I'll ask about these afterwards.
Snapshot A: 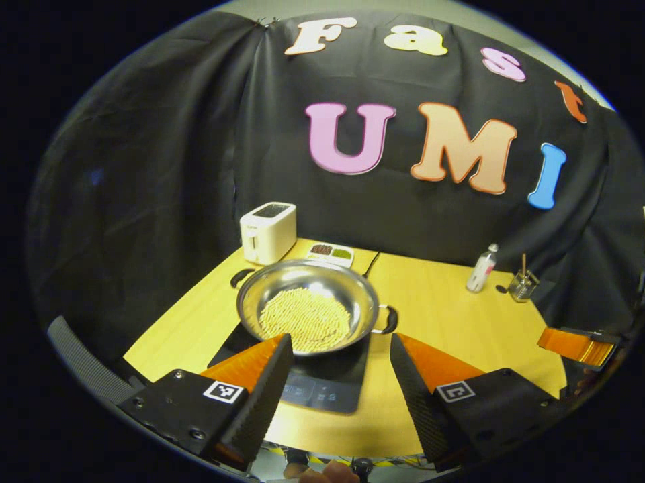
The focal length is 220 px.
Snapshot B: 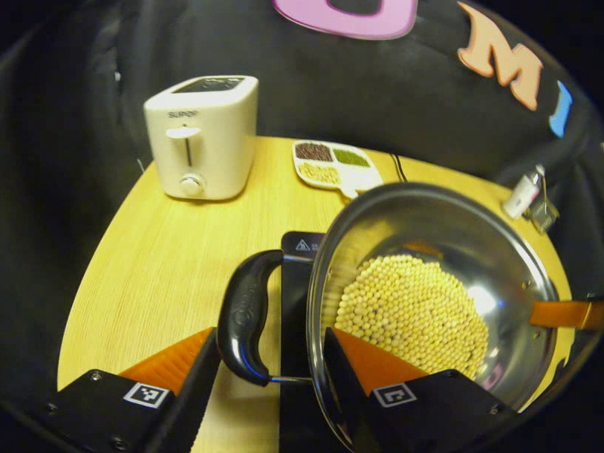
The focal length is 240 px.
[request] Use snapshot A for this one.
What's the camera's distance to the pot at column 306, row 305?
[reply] approximately 44.6 centimeters
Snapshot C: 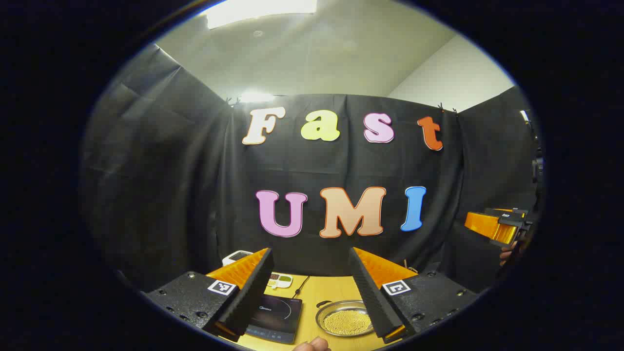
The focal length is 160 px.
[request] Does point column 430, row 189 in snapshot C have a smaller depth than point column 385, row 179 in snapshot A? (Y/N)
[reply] N
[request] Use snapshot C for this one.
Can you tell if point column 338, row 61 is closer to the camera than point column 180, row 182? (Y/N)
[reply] N
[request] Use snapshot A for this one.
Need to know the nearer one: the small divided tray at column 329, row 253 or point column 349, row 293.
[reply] point column 349, row 293
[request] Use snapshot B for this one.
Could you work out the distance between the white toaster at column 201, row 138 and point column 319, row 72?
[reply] approximately 31.2 centimeters
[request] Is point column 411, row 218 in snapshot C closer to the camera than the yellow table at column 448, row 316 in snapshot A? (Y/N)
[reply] N
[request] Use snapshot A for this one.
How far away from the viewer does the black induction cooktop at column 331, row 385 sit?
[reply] approximately 28.3 centimeters
